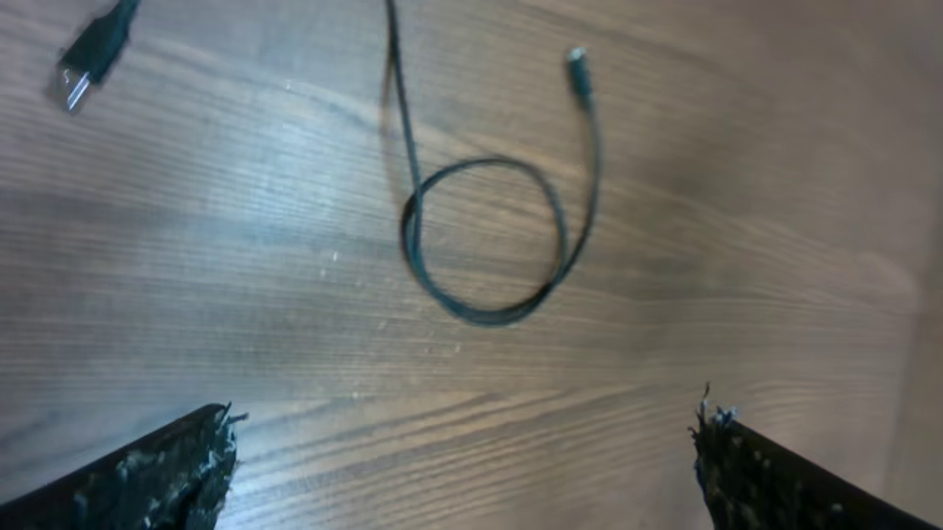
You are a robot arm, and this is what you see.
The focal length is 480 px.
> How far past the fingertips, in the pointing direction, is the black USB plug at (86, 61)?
5.4 in
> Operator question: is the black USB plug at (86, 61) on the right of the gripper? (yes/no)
No
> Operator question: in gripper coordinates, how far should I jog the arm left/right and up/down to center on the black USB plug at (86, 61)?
Left 6.2 in / up 2.4 in
